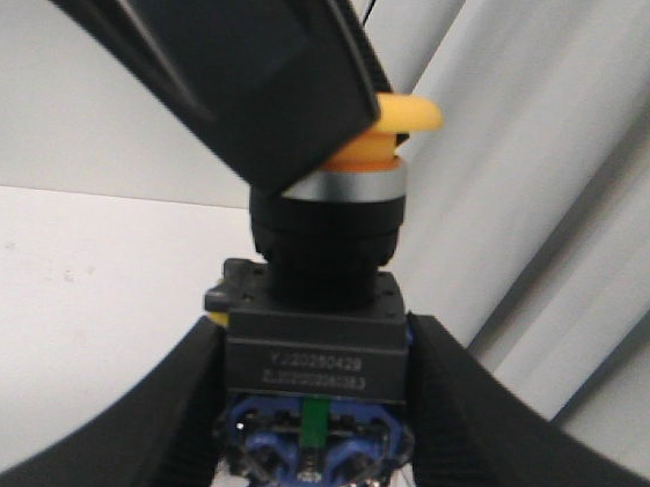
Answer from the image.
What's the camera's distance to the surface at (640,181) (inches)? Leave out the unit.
17.3
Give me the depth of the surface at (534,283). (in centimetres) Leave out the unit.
54.6
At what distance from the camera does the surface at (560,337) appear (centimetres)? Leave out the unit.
48.3
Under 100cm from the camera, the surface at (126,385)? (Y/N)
Y
